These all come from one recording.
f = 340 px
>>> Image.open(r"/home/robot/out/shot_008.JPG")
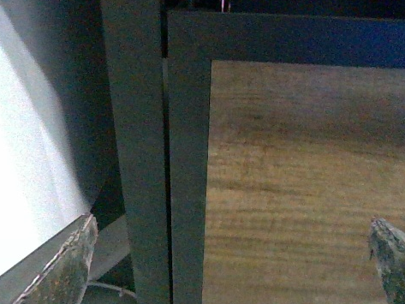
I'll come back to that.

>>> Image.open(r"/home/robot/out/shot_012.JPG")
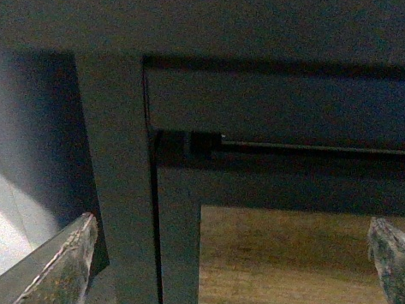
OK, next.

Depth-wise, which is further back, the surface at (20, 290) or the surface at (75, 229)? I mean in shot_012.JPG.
The surface at (75, 229).
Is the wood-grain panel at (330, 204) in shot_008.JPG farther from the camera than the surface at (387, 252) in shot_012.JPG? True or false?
True.
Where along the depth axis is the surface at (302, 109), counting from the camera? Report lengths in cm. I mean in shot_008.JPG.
23.6cm.
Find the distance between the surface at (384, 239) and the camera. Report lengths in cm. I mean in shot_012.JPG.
9.3cm.
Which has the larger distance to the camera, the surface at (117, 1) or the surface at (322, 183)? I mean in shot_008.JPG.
The surface at (322, 183).
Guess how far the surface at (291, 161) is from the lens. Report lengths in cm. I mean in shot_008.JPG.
25.8cm.
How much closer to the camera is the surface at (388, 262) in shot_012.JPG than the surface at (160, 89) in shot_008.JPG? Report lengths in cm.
13.8cm.
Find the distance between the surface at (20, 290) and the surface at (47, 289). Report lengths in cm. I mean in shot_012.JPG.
0.7cm.
